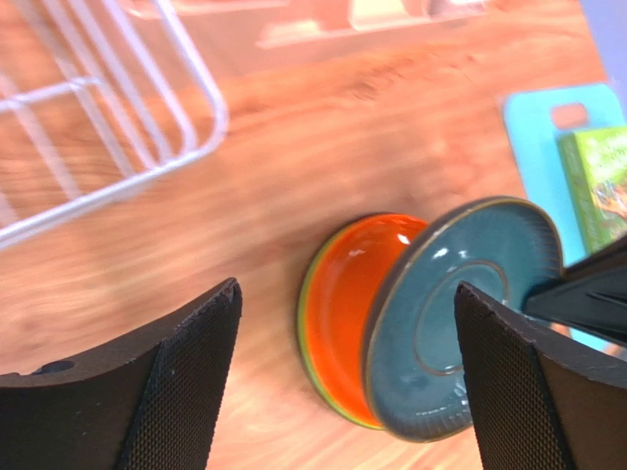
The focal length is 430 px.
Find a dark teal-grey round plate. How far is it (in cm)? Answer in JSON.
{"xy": [489, 245], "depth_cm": 22.3}
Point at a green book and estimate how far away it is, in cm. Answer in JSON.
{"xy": [602, 152], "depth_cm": 48.7}
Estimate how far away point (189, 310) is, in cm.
11.2
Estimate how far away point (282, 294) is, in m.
0.296
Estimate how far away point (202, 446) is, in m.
0.112
